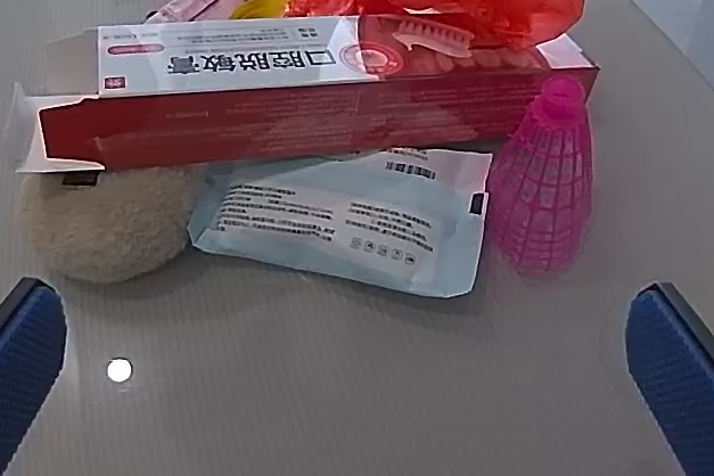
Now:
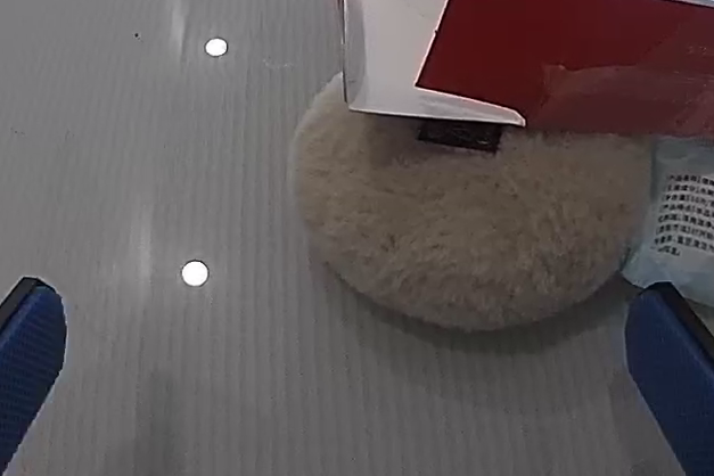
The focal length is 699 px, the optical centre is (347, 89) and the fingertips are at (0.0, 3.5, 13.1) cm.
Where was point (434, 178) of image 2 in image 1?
[67, 202]
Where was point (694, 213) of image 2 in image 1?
[235, 206]
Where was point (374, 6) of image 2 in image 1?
[38, 121]
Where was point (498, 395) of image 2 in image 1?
[143, 318]
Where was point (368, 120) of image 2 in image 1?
[36, 176]
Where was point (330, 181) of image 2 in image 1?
[28, 212]
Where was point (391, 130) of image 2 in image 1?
[50, 180]
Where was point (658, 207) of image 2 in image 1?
[217, 204]
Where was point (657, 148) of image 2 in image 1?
[203, 170]
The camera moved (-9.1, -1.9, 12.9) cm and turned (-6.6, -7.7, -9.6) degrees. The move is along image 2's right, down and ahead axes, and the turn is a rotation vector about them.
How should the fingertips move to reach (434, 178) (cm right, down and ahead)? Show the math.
Same point in image 1: (67, 202)
Lens distortion: too large to triangulate
Depth by eye: about 13.1 cm
Right of the camera = (x - centre x) * depth / focal length = (434 - 347) * 13.1 / 699 = 1.6 cm
Down from the camera = (y - centre y) * depth / focal length = (178 - 89) * 13.1 / 699 = 1.7 cm
From the fingertips = (right, down, depth) - fingertips = (1.6, 1.7, 13.1) - (0.0, 3.5, 13.1) = (1.6, -1.8, 0.0) cm
Between the fingers? maybe
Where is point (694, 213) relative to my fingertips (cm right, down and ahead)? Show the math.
Same point in image 1: (235, 206)
Lens distortion: too large to triangulate
Depth by eye: about 14.4 cm
Right of the camera: about 7.9 cm
Down from the camera: about 2.8 cm
From the fingertips = (right, down, depth) - fingertips = (7.9, 2.8, 14.4) - (0.0, 3.5, 13.1) = (7.9, -0.7, 1.3) cm
Between the fingers? no
